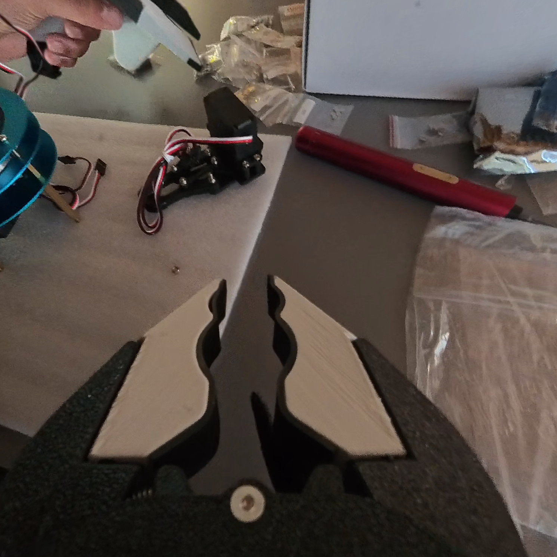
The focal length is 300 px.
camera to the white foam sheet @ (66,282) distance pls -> About 21.3 centimeters.
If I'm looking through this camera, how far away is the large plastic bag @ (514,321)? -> About 19.1 centimeters.
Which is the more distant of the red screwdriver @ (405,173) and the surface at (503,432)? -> The red screwdriver @ (405,173).
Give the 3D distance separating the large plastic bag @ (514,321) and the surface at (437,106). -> About 20.4 centimeters.
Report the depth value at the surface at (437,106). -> About 29.9 centimeters.
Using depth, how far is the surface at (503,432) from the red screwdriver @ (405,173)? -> About 17.4 centimeters.
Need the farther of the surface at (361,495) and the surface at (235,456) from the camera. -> The surface at (235,456).
